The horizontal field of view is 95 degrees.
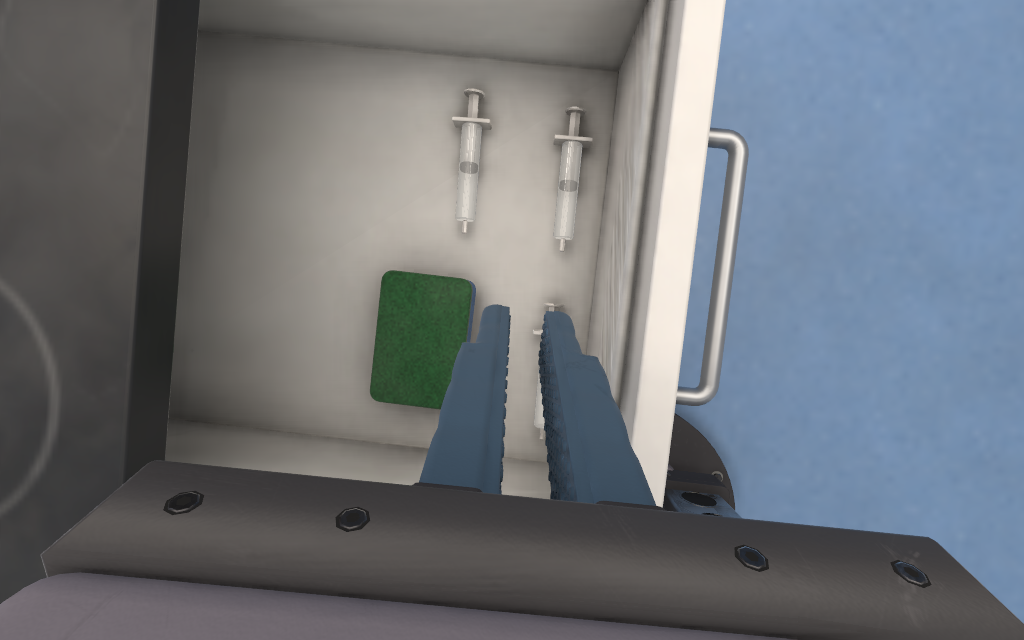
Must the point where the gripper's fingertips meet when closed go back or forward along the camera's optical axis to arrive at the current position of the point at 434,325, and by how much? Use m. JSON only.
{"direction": "forward", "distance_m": 0.127}

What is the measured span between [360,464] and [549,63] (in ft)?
1.05

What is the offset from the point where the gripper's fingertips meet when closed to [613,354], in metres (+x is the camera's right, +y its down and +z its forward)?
(0.050, 0.013, 0.051)

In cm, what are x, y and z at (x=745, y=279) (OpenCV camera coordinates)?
(49.1, -8.5, 99.7)

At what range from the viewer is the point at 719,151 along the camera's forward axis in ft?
3.24

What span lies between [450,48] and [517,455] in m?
0.31

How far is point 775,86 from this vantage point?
0.98 meters

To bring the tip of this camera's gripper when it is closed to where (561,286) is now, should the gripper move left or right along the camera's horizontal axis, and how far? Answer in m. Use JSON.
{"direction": "right", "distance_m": 0.032}

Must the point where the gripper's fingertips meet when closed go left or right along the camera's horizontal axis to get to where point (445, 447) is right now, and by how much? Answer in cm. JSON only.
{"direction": "left", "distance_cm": 2.0}

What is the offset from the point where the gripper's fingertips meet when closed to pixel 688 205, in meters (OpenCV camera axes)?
(0.077, -0.060, 0.014)

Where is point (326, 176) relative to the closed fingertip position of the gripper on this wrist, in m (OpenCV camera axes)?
(-0.148, -0.116, 0.157)

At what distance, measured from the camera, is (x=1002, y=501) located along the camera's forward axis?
1.00m

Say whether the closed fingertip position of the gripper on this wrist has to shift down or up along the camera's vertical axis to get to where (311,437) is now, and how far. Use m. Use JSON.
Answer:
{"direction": "down", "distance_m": 0.085}

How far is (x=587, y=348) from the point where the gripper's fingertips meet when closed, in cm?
16.3

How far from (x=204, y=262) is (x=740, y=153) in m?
0.38

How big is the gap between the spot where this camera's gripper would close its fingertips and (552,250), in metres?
0.17

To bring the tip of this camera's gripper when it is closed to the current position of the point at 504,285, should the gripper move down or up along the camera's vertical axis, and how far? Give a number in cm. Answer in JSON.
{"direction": "up", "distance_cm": 3.3}

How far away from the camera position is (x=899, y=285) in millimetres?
989

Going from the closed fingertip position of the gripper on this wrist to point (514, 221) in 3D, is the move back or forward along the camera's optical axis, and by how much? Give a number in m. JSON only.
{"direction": "forward", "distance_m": 0.154}

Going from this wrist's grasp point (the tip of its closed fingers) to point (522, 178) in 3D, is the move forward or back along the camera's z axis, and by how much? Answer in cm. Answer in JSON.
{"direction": "forward", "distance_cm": 15.3}
